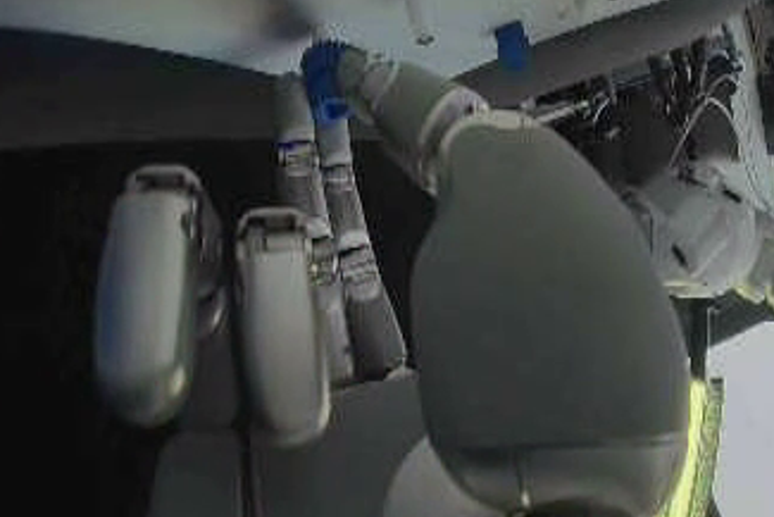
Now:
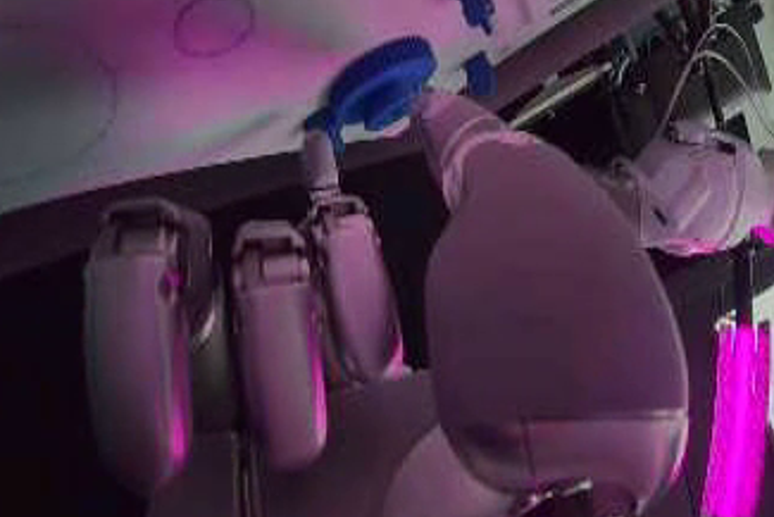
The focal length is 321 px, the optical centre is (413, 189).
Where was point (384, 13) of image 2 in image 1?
out of view
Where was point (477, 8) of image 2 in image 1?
out of view
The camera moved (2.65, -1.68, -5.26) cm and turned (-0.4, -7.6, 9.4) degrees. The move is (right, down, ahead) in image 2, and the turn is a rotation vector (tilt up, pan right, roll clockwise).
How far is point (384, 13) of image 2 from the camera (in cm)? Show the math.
Same point in image 1: out of view, so can't triangulate
Depth ≈ 12.2 cm
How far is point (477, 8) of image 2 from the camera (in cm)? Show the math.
Same point in image 1: out of view, so can't triangulate
Depth ≈ 12.6 cm
